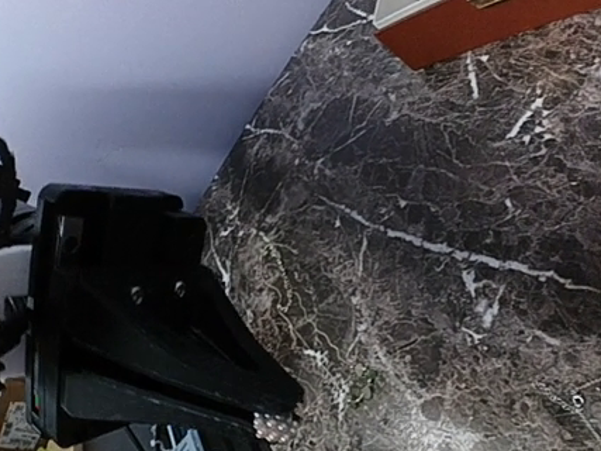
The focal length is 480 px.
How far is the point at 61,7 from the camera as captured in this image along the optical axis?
55.2 centimetres

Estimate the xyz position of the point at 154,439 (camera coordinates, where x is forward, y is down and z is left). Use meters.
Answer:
(0.499, 0.242, 0.169)

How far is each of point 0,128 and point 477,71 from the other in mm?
601

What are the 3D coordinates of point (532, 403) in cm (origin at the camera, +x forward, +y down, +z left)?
(22.3, 9.3, -12.4)

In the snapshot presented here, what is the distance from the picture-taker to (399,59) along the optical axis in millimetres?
451

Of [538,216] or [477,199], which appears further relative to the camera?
[477,199]

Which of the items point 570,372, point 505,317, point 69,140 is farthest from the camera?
point 69,140

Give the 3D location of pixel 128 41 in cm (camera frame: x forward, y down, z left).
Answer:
(60.9, -25.6, 23.6)

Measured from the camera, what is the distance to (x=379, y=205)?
0.387 m

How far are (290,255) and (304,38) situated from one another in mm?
353

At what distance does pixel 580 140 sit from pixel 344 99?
0.912 feet

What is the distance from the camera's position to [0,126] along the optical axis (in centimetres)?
57.8

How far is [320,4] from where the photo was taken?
2.266ft

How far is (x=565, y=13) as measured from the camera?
301 millimetres

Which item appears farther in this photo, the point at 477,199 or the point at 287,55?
the point at 287,55

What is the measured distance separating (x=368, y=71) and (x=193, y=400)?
42.0cm

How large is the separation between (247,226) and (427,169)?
24.6cm

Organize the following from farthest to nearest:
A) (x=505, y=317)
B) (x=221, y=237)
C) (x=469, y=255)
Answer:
(x=221, y=237) > (x=469, y=255) > (x=505, y=317)

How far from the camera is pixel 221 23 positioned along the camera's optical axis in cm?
65.0

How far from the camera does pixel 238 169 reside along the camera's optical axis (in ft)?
2.062

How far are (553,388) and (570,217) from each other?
9.8 cm

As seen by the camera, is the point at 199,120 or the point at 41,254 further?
the point at 199,120

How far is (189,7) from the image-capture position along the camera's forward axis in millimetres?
622
